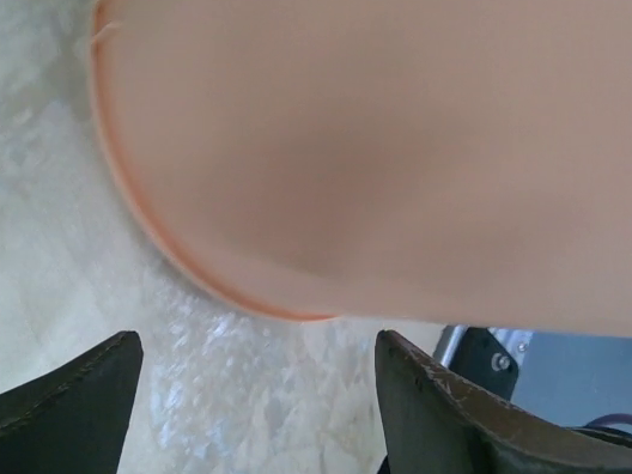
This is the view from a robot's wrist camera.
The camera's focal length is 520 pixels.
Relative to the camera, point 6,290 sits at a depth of 197 mm.
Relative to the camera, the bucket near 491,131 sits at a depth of 129 mm.
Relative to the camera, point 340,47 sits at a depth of 140 mm.
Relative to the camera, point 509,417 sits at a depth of 86 mm.
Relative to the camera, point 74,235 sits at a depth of 215 mm.
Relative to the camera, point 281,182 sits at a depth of 173 mm.
